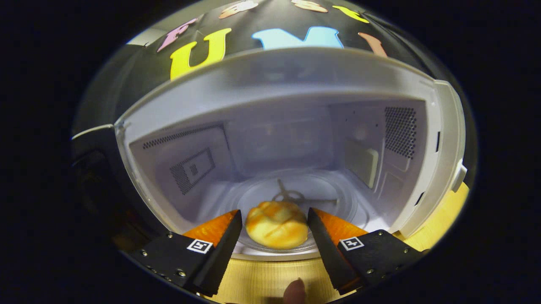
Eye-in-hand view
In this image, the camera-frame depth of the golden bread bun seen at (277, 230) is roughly 0.114 metres.
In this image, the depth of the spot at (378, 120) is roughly 0.135 metres.
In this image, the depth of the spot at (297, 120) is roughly 0.292 metres.
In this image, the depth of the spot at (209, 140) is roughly 0.246 metres.
